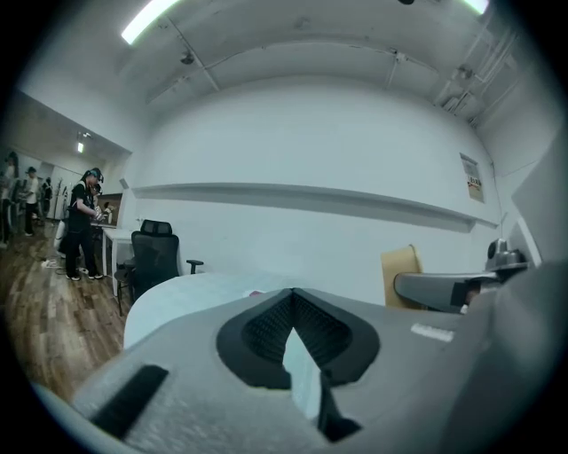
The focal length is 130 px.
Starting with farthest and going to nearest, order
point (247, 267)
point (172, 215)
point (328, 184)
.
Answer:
point (172, 215) > point (247, 267) > point (328, 184)

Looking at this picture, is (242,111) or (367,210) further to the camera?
(242,111)

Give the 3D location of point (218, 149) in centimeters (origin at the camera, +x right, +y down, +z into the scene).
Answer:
(-67.8, -77.8, 115.9)

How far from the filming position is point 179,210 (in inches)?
52.92

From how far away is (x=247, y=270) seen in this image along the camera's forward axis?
44.99 inches

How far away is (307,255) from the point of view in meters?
1.076

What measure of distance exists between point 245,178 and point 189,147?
0.979 m

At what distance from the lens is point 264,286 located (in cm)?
81.3

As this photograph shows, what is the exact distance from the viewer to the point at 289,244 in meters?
1.109

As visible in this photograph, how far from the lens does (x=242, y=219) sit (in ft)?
3.928

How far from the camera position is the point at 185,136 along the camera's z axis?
4.267 feet

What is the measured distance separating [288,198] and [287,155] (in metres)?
0.361

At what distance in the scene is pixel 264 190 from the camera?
1190mm

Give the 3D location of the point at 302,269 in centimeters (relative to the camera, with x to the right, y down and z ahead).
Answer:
(13.3, 35.5, 107.2)

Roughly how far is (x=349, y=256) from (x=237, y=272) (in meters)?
0.909

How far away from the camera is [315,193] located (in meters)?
1.109

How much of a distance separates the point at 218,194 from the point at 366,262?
1.522 metres

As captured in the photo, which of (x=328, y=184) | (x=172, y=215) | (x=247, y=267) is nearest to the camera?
(x=328, y=184)

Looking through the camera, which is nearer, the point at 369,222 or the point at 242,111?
the point at 369,222

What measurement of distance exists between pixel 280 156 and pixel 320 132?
1.389 ft

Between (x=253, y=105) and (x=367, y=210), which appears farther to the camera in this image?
(x=253, y=105)

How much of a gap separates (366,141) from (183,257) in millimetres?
2166

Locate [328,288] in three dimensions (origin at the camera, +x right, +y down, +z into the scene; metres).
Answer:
(0.353, 0.516, 1.020)
